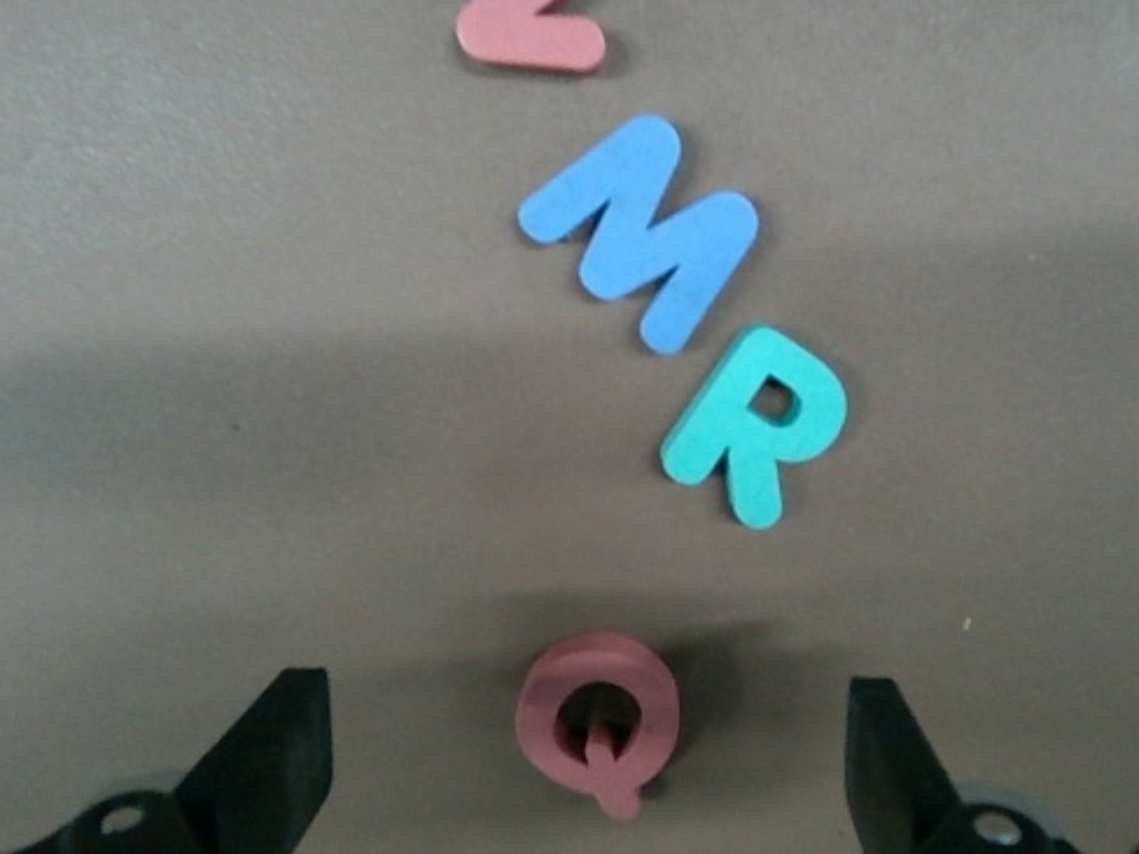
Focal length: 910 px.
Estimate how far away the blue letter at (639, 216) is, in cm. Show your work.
True size ≈ 3.4 cm
Endpoints: (579, 161), (720, 291)
Apparent size = √((720 − 579)² + (291 − 161)²) = 192 px
Distance from the camera = focal length × true size ÷ apparent size = 910 × 3.4 ÷ 192 = 16.1 cm
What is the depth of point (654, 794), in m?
0.191
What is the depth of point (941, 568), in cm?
18.1
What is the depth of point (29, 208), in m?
0.166
